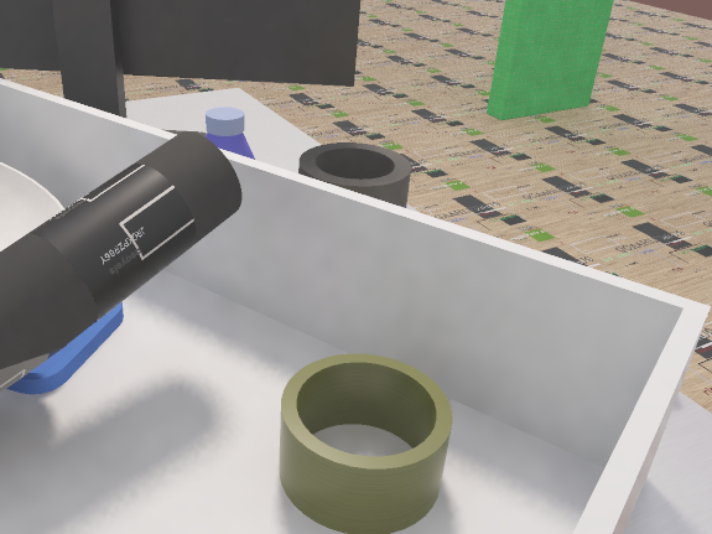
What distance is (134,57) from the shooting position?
0.728m

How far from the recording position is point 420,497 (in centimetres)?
39.4

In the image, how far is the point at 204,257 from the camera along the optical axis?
1.868ft

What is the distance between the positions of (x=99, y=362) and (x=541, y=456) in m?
0.290

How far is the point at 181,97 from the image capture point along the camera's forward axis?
0.993m

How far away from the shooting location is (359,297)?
502 mm

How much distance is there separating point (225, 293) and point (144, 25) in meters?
0.310

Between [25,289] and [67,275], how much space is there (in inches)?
0.85

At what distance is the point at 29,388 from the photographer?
0.459 meters

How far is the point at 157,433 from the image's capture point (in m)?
0.443

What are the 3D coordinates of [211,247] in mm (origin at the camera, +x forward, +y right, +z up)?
(561, -110, 15)

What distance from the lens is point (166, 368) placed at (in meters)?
0.496

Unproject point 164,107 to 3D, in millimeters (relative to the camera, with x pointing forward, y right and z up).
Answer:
(955, -250, 208)
